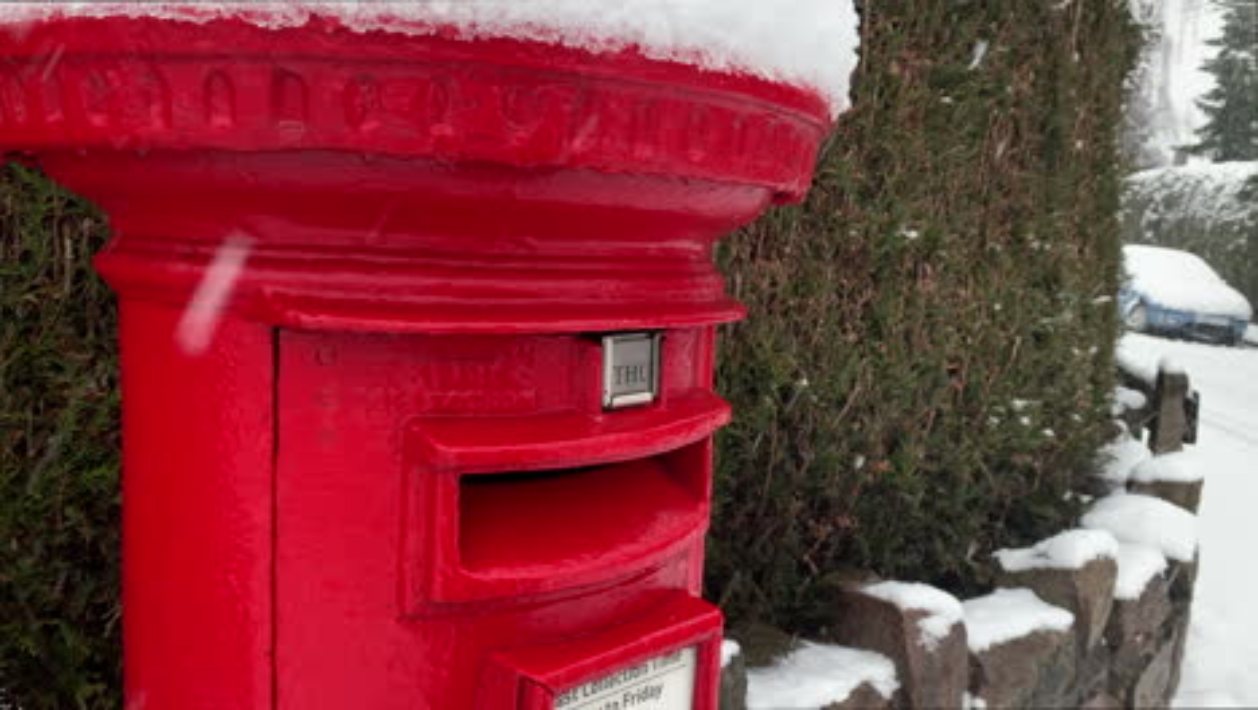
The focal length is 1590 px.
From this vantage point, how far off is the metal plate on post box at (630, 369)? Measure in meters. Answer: about 1.22 metres
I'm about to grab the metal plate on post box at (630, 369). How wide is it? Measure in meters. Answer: about 0.06 metres
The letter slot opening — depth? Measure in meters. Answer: about 1.24 metres
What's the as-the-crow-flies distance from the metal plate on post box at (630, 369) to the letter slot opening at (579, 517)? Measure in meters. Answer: about 0.12 metres
